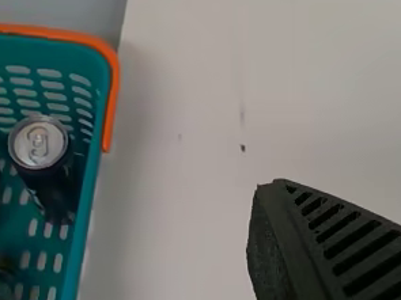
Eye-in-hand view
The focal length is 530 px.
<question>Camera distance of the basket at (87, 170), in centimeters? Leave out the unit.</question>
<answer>39.8</answer>
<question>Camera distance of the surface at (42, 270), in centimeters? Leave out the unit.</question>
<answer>56.2</answer>
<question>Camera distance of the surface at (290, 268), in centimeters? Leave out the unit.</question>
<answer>9.4</answer>
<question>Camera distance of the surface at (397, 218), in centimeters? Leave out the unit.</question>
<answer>47.2</answer>
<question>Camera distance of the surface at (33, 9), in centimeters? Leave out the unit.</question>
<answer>65.7</answer>
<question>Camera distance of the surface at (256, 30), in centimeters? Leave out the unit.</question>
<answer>55.5</answer>
